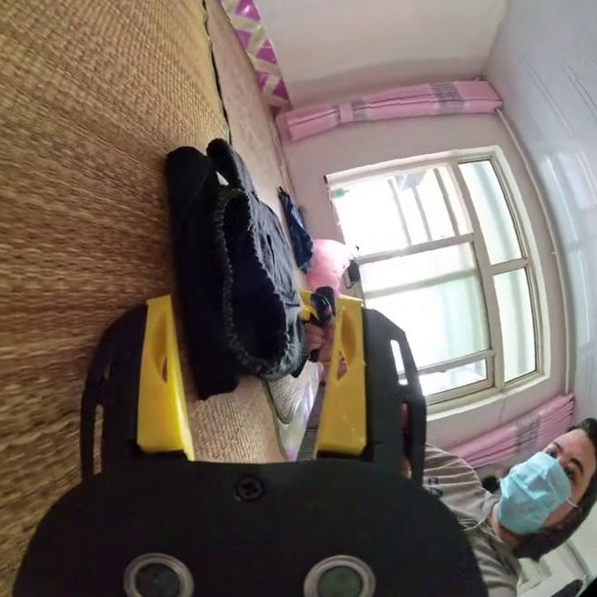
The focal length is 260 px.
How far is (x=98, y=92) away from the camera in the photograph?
0.350 feet

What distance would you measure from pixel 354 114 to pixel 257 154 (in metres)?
1.627

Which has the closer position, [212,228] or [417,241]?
[212,228]

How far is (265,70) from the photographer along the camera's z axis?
1488 mm

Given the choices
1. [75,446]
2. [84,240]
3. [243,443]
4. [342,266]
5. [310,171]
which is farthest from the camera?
[310,171]

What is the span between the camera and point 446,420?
6.247ft

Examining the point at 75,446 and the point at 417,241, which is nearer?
the point at 75,446

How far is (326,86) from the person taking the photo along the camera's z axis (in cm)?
175.5

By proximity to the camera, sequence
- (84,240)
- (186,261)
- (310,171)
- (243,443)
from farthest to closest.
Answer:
(310,171)
(243,443)
(186,261)
(84,240)

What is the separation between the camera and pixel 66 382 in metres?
0.080

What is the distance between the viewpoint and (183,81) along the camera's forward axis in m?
0.245

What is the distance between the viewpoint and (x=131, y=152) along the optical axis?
0.145m

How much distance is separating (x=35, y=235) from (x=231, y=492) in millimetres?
128

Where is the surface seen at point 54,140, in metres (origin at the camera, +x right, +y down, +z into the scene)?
(-0.128, -0.085, 0.078)

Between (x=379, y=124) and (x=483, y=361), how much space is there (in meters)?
2.260

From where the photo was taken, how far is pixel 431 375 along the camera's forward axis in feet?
6.756

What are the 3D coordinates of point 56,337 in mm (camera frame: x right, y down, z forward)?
(-107, 19, 80)

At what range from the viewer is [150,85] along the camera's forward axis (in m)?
0.170

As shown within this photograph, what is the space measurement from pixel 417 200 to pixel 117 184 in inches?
93.82

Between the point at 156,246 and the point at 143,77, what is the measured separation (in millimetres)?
181

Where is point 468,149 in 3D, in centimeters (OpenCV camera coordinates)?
(159.6, -129.9, 180.8)

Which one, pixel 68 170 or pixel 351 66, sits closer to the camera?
pixel 68 170

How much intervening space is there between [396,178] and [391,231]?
500mm
